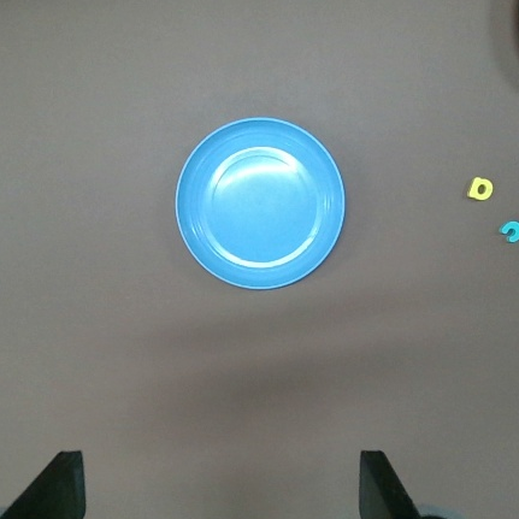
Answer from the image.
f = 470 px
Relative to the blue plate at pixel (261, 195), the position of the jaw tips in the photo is lower.
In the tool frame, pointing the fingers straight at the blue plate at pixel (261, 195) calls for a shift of 0.8 inches right and 5.3 inches up.
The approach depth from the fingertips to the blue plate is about 16.2 inches.
